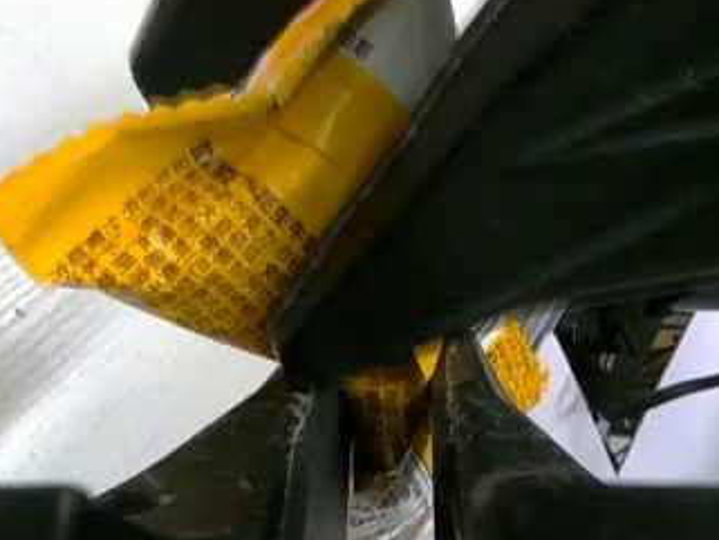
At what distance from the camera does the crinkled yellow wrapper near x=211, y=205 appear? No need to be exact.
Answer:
0.10 m
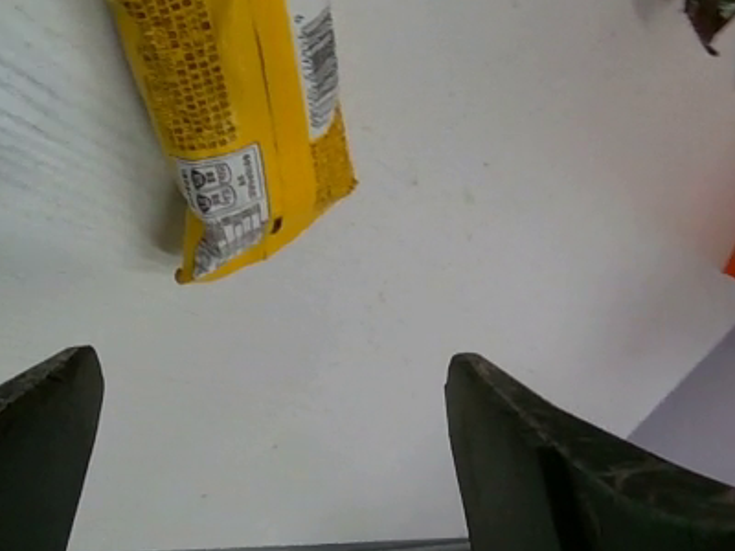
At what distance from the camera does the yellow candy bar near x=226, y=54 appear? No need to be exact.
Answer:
0.15 m
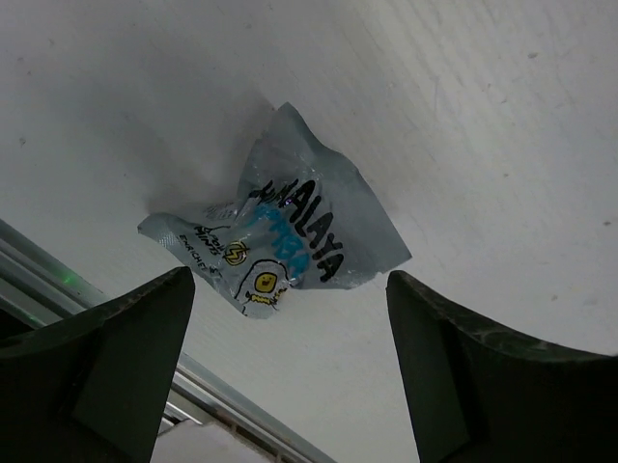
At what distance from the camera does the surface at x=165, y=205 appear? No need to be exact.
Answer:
0.18 m
